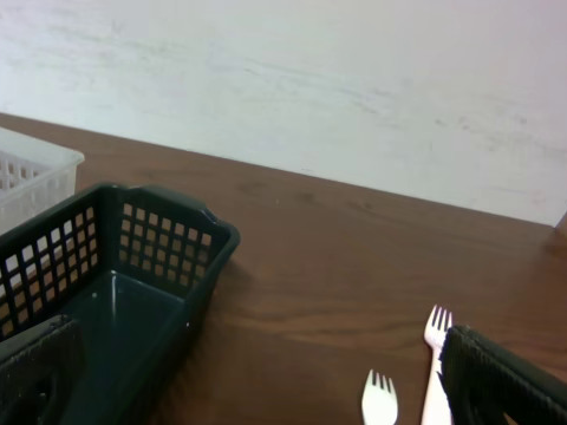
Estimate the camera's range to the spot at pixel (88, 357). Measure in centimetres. Roughly 26.3 centimetres.
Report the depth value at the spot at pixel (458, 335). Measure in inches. Roughly 3.6 inches.
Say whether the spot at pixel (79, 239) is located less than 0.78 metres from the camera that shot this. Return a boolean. True
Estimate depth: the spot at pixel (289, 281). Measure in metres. Roughly 0.393 metres.
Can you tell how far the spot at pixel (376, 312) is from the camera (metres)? Roughly 0.385 metres.
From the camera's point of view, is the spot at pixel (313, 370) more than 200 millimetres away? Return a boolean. True
